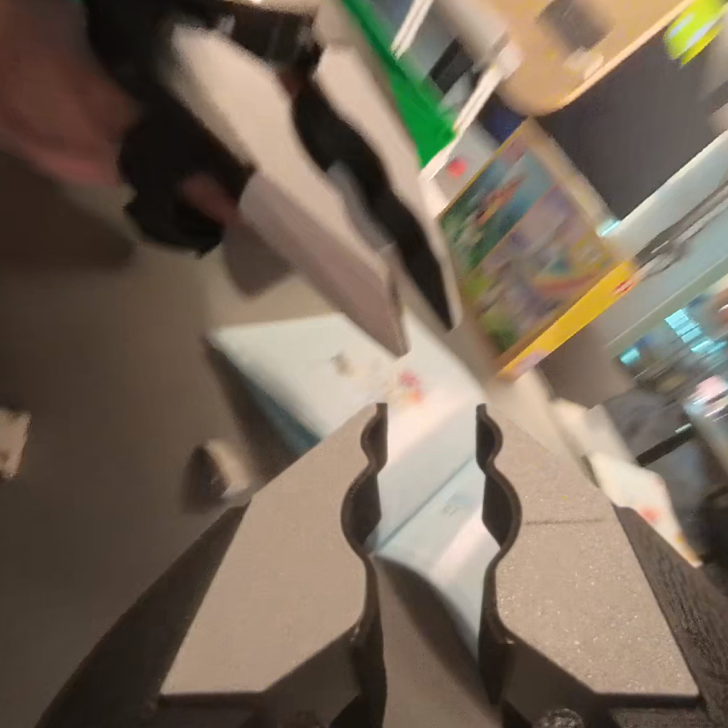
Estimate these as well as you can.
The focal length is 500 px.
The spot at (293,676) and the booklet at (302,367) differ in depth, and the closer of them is the spot at (293,676).
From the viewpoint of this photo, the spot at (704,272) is 462.0 cm away.
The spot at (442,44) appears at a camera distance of 274.7 cm.
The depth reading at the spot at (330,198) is 16.2 cm.
